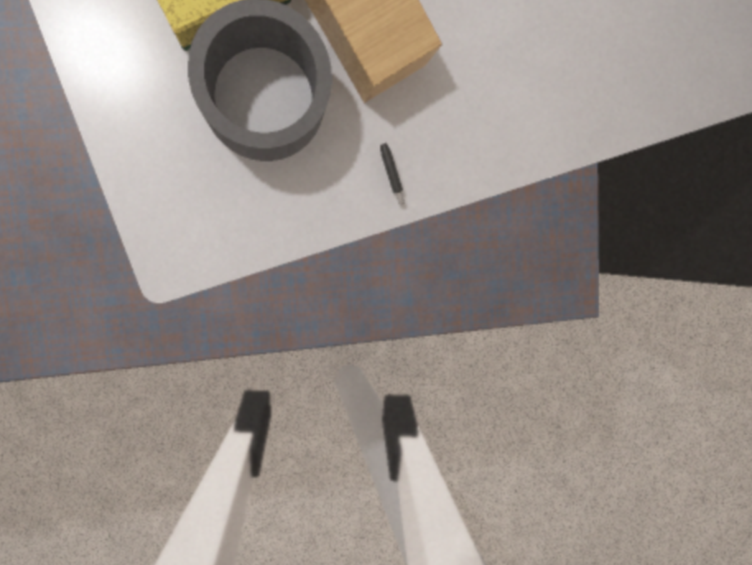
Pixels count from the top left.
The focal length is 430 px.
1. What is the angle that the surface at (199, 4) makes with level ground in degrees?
0 degrees
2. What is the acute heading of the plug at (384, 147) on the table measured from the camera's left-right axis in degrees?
72 degrees
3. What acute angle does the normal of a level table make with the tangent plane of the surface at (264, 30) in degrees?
0 degrees
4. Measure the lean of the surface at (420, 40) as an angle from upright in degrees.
90 degrees
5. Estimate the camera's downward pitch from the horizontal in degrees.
76 degrees
